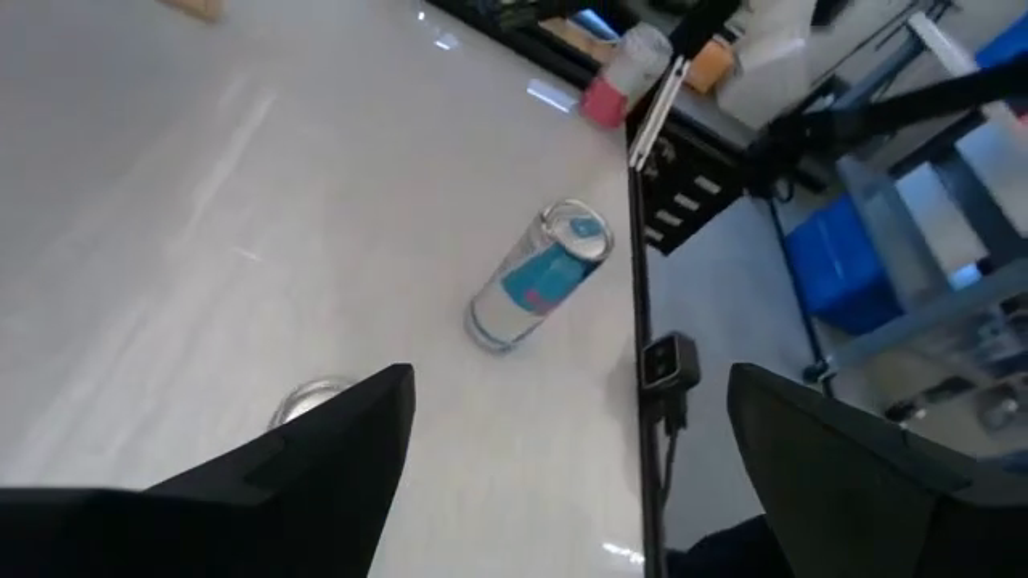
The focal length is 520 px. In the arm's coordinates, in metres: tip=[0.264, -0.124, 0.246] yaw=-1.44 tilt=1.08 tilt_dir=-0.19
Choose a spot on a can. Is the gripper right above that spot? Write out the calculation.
Can: at (566, 246)
Going straight down, the gripper lands at: (307, 568)
Error right in the picture ≈ 0.086 m
Error up in the picture ≈ 0.166 m
Picture right, in the arm's axes = (cos(yaw), sin(yaw)) = (cos(-1.44), sin(-1.44)) = (0.130, -0.991)
Picture up, in the arm's axes = (-sin(yaw), cos(yaw)) = (0.991, 0.130)
Move = error right * picture right + error up * picture up = 0.086 * (0.130, -0.991) + 0.166 * (0.991, 0.130) = (0.176, -0.064) m
New position = tip + move = (0.264, -0.124) + (0.176, -0.064) = (0.440, -0.188) m
Distance to move = sqrt(0.176^2 + (-0.064)^2) = 0.187 m
Lined up (within 0.02 m)? 0.187 >= 0.02, so no
